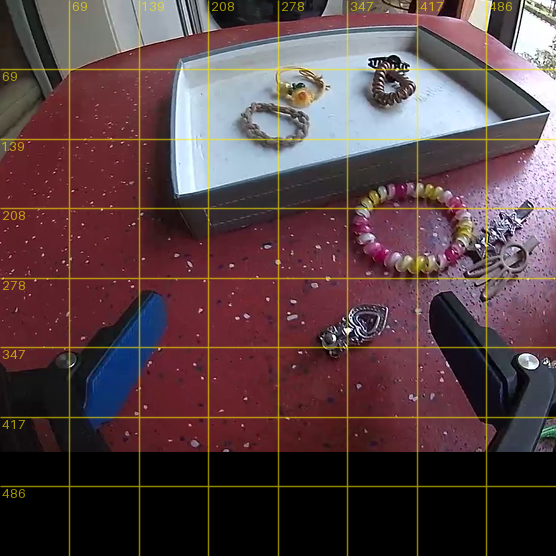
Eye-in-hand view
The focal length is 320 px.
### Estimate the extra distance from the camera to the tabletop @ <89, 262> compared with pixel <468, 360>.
109 mm

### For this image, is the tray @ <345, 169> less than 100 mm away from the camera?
No

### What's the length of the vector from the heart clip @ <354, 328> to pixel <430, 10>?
1016 mm

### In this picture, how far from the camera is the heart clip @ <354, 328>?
136 mm

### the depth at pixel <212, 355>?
142 mm

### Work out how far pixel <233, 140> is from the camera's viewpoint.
237 mm

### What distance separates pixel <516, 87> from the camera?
206 mm

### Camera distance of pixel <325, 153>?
215 mm

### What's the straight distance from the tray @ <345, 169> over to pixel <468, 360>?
119 mm

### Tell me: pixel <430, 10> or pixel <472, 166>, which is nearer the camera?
Pixel <472, 166>

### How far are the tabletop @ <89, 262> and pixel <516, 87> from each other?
373 mm

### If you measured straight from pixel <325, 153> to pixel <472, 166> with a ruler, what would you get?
111 mm

